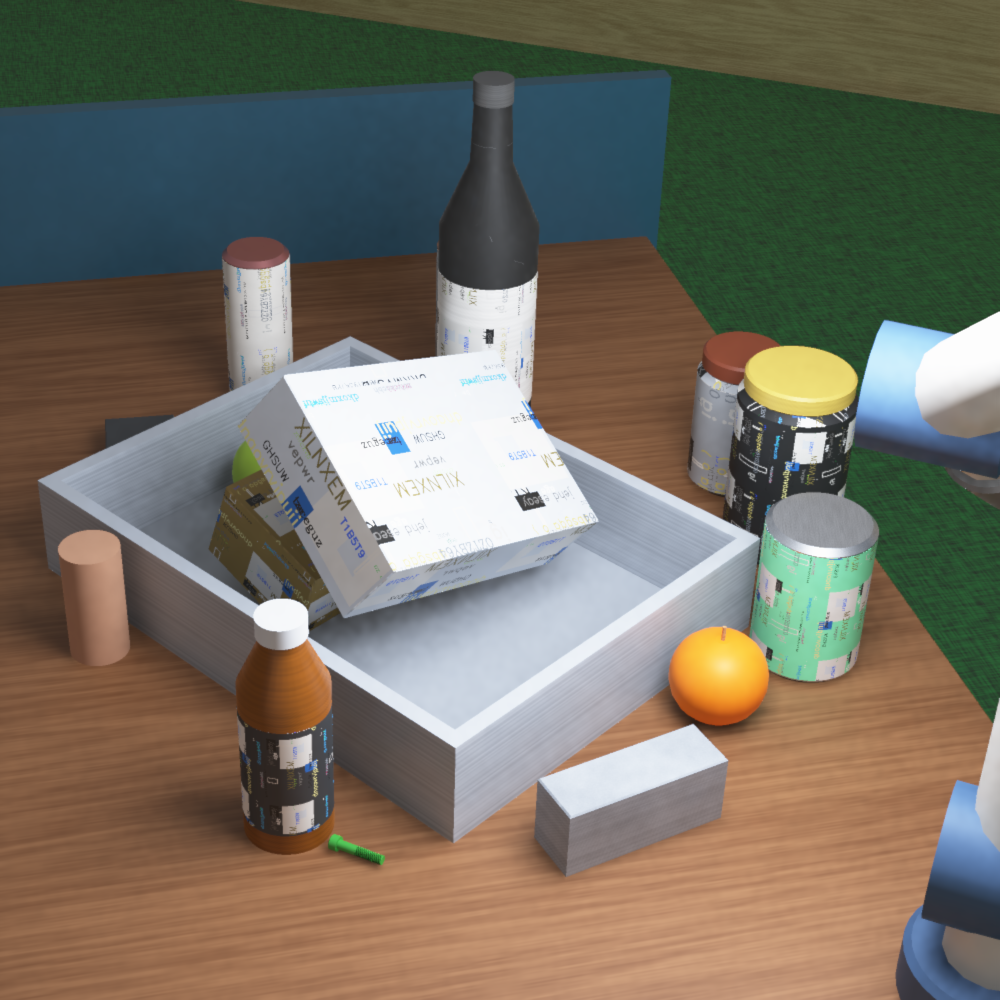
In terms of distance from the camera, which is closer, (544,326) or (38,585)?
(38,585)

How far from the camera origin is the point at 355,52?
406.6 cm

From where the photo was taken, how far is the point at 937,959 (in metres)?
0.989

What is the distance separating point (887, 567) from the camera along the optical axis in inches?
97.67

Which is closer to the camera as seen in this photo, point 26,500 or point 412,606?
point 412,606

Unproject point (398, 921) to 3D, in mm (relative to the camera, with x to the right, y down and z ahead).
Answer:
(-58, 240, 1047)

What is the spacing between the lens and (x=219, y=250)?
171.5 centimetres

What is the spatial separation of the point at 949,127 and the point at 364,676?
9.888ft

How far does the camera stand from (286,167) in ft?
5.530

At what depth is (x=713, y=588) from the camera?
4.020ft

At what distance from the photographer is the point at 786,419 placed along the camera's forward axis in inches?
50.29

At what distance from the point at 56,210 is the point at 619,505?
64.8 cm

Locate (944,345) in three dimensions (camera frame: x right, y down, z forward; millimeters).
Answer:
(240, -84, 996)

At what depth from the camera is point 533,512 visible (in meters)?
1.230

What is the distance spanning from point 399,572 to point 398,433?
4.38 inches

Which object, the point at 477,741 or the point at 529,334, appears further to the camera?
the point at 529,334

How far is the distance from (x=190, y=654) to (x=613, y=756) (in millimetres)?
308
